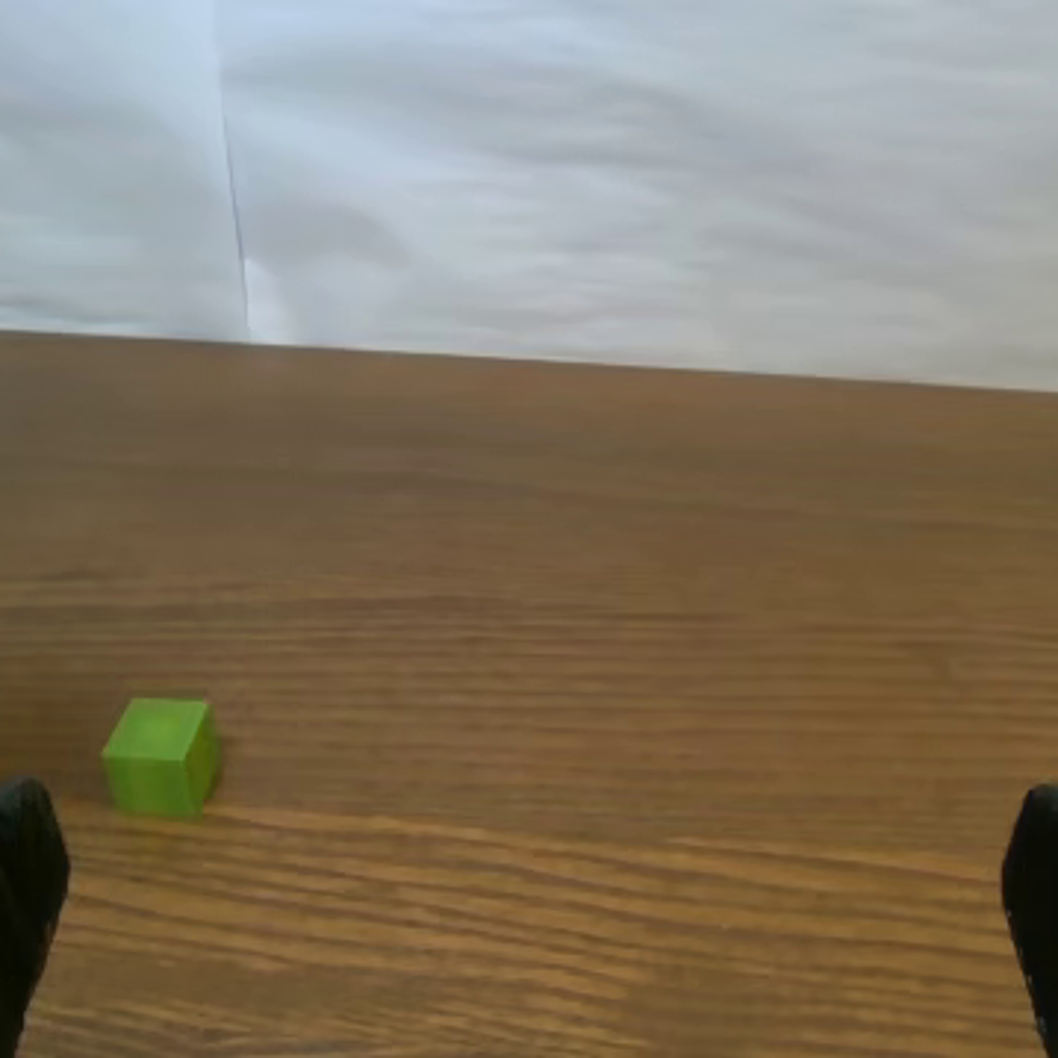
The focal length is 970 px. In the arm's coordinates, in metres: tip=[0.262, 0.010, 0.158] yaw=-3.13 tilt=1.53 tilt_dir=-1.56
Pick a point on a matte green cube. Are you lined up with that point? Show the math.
Matte green cube: pixel (163, 747)
Spot straight below the gripper: below the image
Error right in the image ≈ -0.114 m
Error up in the image ≈ 0.156 m
Image right, in the arm's axes = (cos(yaw), sin(yaw)) = (cos(-3.13), sin(-3.13)) = (-1.000, -0.012)
Image up, in the arm's axes = (-sin(yaw), cos(yaw)) = (0.012, -1.000)
Move = error right * image right + error up * image up = -0.114 * (-1.000, -0.012) + 0.156 * (0.012, -1.000) = (0.116, -0.155) m
Goal = tip + move = (0.262, 0.010) + (0.116, -0.155) = (0.378, -0.145) m
Length of the move = sqrt(0.116^2 + (-0.155)^2) = 0.194 m
Lined up (within 0.02 m)? 0.194 >= 0.02, so no
